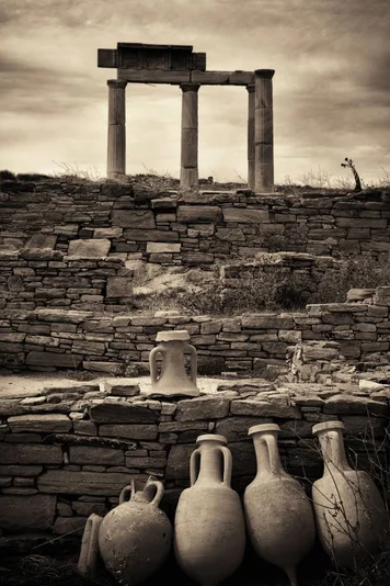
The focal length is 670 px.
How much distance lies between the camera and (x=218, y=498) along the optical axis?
4134 mm

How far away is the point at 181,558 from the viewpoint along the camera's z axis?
4.03m

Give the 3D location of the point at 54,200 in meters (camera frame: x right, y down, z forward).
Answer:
(-2.94, -1.93, 14.05)

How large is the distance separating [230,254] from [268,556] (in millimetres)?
9759

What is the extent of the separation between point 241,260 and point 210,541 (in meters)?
9.29

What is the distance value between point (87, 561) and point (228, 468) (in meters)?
1.05

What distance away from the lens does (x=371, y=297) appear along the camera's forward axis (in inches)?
382

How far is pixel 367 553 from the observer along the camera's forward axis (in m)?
3.93

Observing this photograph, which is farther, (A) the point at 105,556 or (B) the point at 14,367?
(B) the point at 14,367

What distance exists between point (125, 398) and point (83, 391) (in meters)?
0.62

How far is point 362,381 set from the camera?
18.4ft

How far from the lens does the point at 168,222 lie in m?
13.6

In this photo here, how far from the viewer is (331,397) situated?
4847mm

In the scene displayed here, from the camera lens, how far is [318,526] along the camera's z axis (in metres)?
4.20

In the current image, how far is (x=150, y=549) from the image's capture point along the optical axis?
4008 mm

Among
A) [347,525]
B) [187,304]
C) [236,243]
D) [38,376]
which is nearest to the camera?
[347,525]

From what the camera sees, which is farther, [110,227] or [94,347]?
[110,227]

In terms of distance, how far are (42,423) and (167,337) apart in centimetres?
178

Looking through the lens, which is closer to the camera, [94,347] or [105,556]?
[105,556]

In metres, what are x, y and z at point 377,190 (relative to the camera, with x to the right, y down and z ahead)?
(3.90, -2.19, 14.37)

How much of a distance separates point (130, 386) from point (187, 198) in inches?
362

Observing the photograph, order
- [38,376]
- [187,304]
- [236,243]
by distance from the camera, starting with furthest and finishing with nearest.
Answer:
[236,243]
[187,304]
[38,376]

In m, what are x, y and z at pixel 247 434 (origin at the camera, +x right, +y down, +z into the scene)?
(0.37, 1.00, 4.73)
